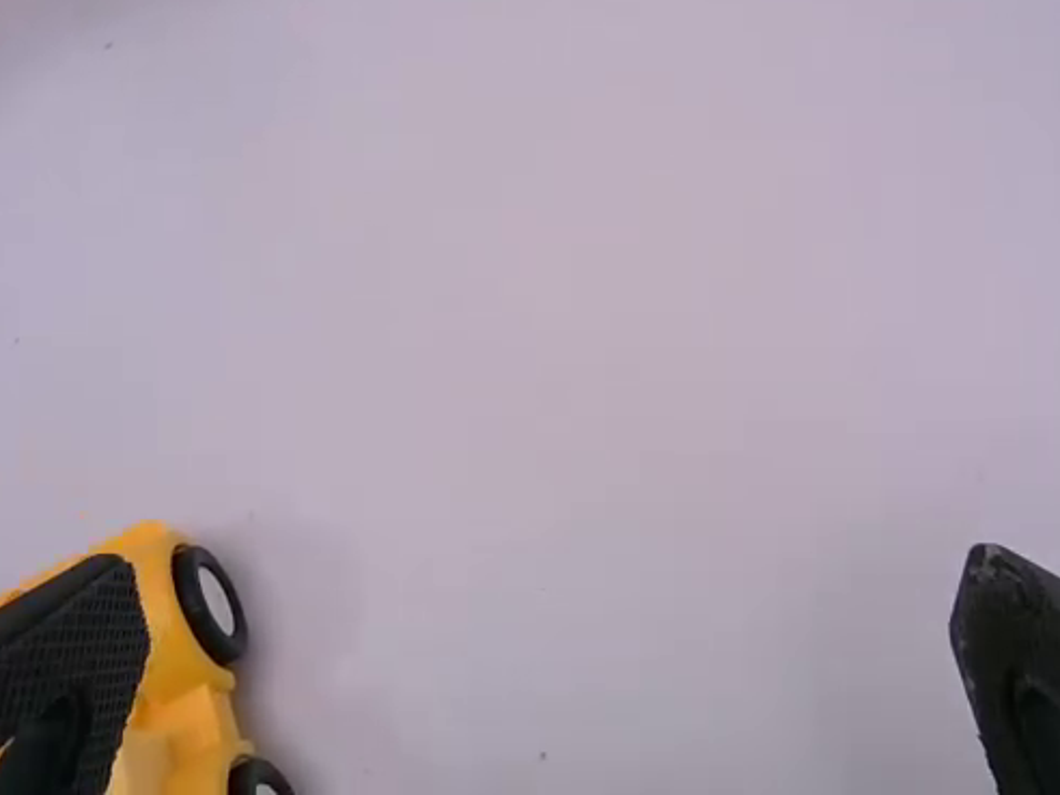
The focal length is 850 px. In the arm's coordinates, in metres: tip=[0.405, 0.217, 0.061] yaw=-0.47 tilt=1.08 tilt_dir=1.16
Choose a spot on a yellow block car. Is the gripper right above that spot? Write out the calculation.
Yellow block car: at (184, 746)
Where the gripper would land: (607, 734)
Gap right in the picture ≈ -0.080 m
Gap up in the picture ≈ -0.005 m
Picture right, in the arm's axes = (cos(yaw), sin(yaw)) = (cos(-0.47), sin(-0.47)) = (0.892, -0.453)
Picture up, in the arm's axes = (-sin(yaw), cos(yaw)) = (0.453, 0.892)
Move = gap right × picture right + gap up × picture up = -0.080 × (0.892, -0.453) + (-0.005) × (0.453, 0.892) = (-0.074, 0.032) m
Target = tip + move = (0.405, 0.217) + (-0.074, 0.032) = (0.331, 0.249) m
Length of the move = √((-0.074)² + 0.032²) = 0.081 m
Lined up (within 0.02 m)? 0.081 ≥ 0.02, so no
